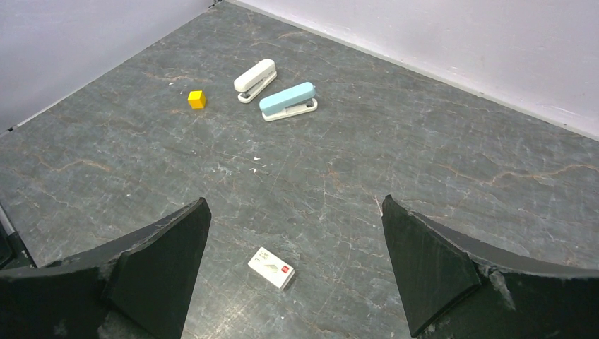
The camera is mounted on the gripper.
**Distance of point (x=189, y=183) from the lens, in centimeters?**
52.0cm

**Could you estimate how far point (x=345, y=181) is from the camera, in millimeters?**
485mm

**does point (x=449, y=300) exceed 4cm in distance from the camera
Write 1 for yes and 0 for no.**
1

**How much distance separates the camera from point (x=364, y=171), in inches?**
19.3in

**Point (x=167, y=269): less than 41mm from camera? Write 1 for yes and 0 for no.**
0

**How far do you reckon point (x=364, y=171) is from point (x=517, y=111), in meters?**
0.294m

